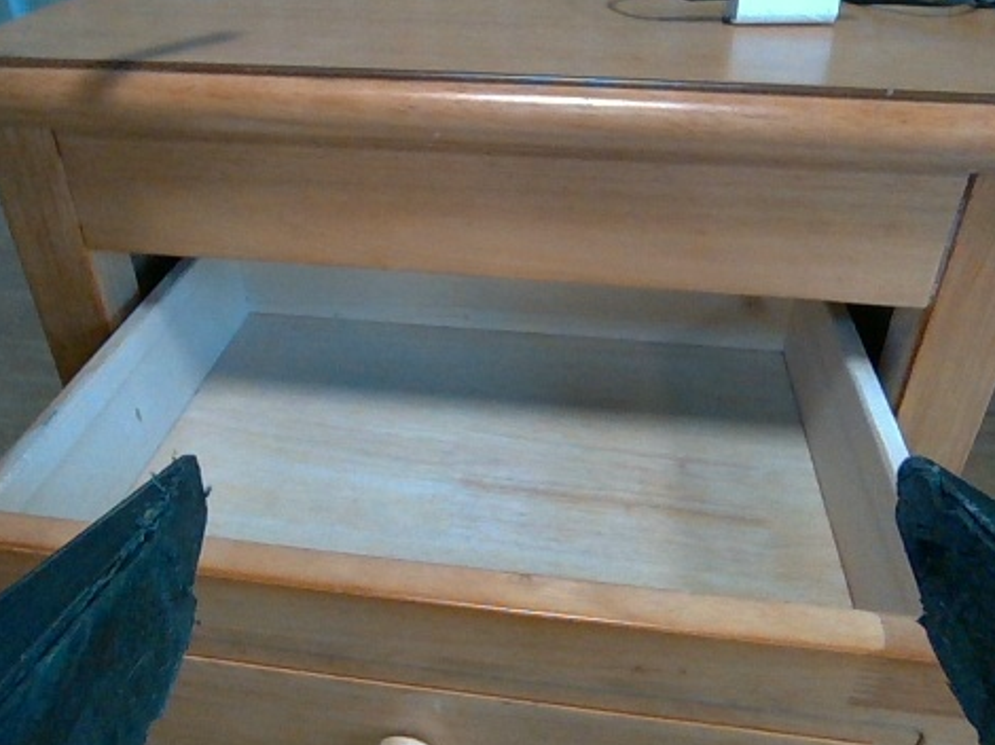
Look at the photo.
Should the end effector go left or right so it's aligned with the drawer seen at x=576, y=521?
Answer: right
Approach-axis distance from fingertips to the drawer seen at x=576, y=521, please.
Answer: Still 0.204 m.
In the end effector's frame, where vertically is the drawer seen at x=576, y=521 compared with the gripper's line of pointing?
Answer: 0.215 m down relative to the gripper axis.
